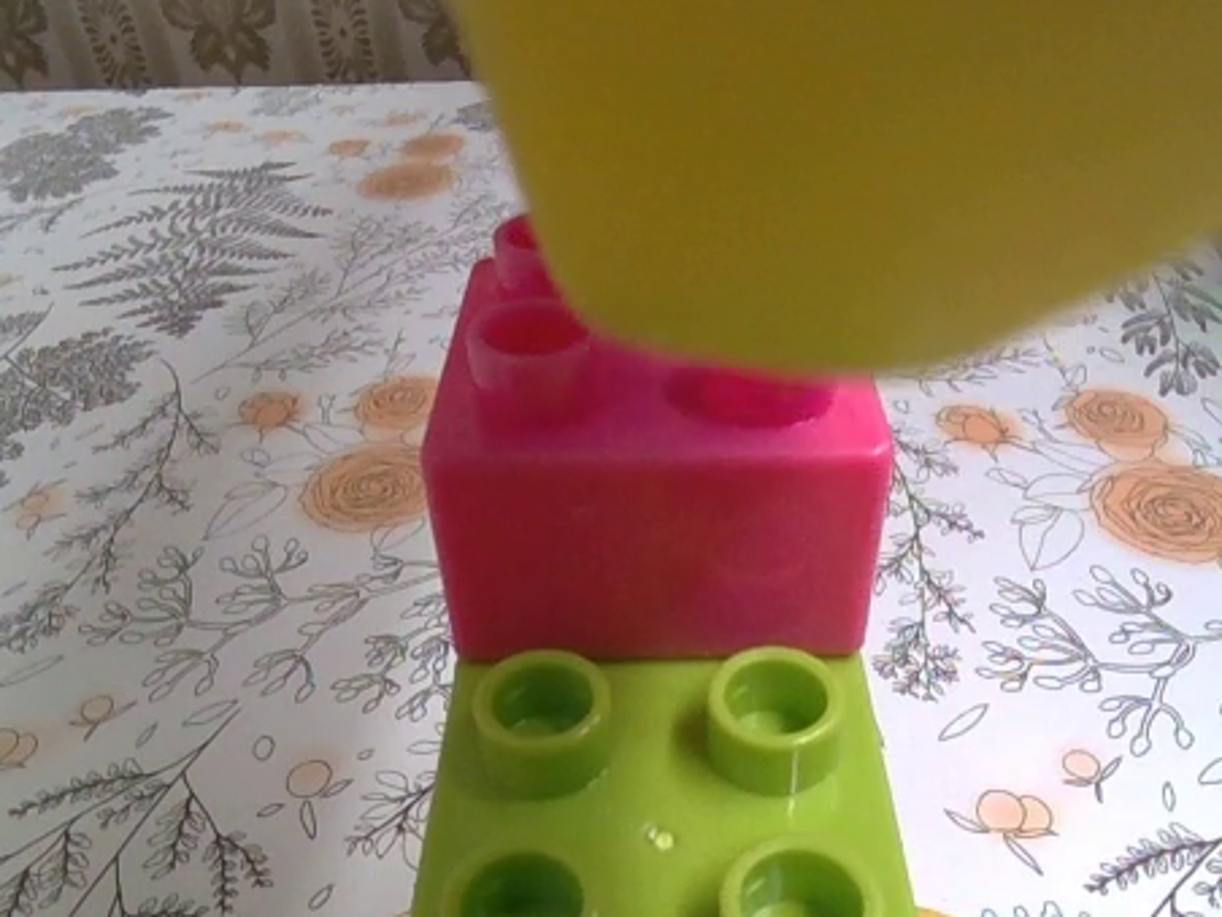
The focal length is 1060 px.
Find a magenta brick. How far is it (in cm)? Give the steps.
Location: (636, 504)
Opposite edges: (429, 430), (883, 503)
Span in the image = sqrt((883 - 429)^2 + (503 - 430)^2) = 460 px
Actual span ≈ 3.1 cm
Depth = focal length * actual span / span in the image = 1060 * 3.1 / 460 = 7.1 cm
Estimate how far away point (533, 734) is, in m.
0.075
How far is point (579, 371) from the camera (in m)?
0.069
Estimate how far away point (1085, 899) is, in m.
0.180
